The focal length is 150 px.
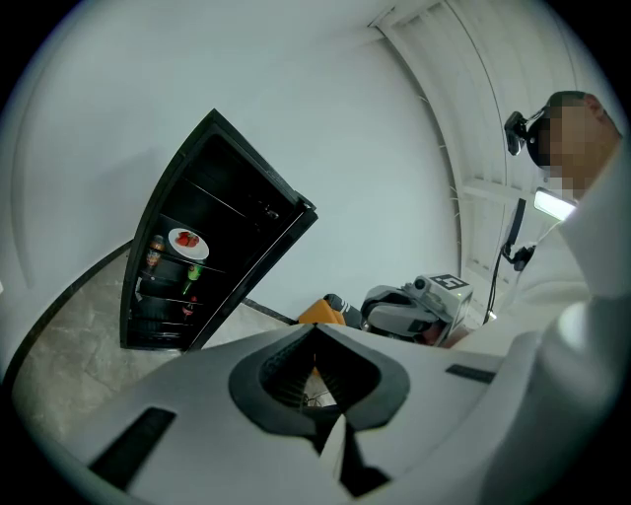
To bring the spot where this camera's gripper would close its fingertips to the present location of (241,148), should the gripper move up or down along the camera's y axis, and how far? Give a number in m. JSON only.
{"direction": "up", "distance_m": 0.290}

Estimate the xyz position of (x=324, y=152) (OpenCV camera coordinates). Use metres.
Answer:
(0.064, -0.739, 0.974)

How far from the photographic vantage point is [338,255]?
1.401 metres

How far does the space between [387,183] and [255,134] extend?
1.165m

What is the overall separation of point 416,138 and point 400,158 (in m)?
0.341

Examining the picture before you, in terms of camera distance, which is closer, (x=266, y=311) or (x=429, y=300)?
(x=429, y=300)

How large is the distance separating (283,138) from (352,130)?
1.776ft

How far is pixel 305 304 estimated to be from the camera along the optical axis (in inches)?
60.63

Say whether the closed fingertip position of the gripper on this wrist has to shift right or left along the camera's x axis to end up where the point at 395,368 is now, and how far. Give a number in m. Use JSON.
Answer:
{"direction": "right", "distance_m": 0.026}

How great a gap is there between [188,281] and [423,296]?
33.26 inches

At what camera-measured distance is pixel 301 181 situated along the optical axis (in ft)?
3.362

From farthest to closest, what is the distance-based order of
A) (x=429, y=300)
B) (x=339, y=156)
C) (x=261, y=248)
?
(x=339, y=156) → (x=261, y=248) → (x=429, y=300)

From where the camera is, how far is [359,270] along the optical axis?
156.6 centimetres

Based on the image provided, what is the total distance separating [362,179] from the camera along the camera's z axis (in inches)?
45.30

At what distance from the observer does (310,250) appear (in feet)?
4.208

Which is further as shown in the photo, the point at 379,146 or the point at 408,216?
the point at 408,216

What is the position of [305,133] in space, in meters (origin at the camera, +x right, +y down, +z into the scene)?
(-0.076, -0.832, 0.876)

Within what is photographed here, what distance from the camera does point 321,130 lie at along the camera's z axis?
2.938 ft

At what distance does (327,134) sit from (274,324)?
5.917 ft

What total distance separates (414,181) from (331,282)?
4.563 feet

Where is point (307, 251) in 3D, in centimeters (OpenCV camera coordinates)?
(-7.8, -1.4, 127.8)

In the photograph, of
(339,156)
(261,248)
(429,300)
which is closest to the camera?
(429,300)

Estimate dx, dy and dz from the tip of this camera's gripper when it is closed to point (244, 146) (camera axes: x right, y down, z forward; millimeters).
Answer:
(-171, -294, 166)

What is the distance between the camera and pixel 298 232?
0.491 m

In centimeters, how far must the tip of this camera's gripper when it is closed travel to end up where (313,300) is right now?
150.9

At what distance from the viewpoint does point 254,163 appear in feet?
1.032

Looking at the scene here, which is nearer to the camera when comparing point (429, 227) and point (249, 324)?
point (249, 324)
